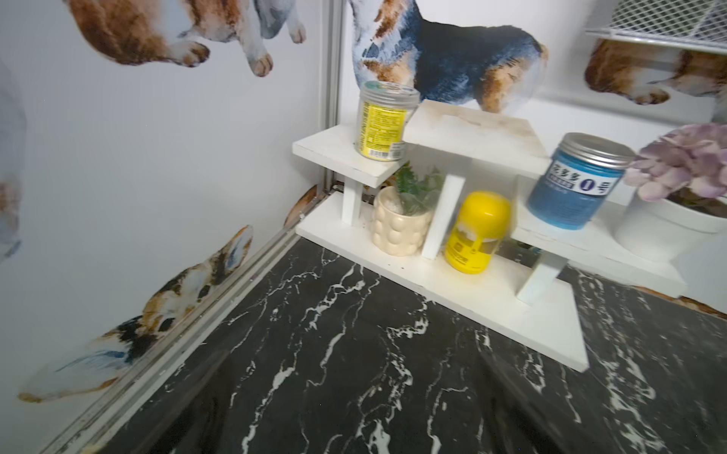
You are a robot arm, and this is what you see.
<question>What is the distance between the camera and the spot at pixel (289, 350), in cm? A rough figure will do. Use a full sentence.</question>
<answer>The camera sees the spot at pixel (289, 350) at a depth of 32cm.</answer>
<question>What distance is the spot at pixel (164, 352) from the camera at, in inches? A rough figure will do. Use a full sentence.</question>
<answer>From the lens, the spot at pixel (164, 352) is about 12in away.</answer>
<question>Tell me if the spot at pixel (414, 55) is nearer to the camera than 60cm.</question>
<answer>Yes</answer>
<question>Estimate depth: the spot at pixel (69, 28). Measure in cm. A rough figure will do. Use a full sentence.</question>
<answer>Along the camera's viewing axis, the spot at pixel (69, 28) is 19cm out.</answer>
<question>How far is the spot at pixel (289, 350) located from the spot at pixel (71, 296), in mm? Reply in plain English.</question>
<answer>Straight-line distance, the spot at pixel (289, 350) to the spot at pixel (71, 296): 220mm.</answer>
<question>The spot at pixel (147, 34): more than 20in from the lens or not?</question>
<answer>No</answer>
